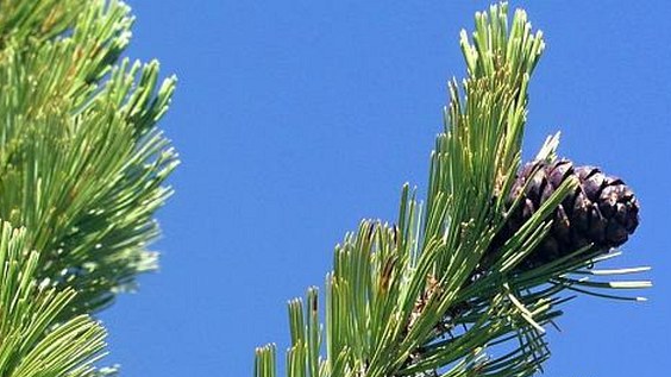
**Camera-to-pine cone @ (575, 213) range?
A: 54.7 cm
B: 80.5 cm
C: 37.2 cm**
B

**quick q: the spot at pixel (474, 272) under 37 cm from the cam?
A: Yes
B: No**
B

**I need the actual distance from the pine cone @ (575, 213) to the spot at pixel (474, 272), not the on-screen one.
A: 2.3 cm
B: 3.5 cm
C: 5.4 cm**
C

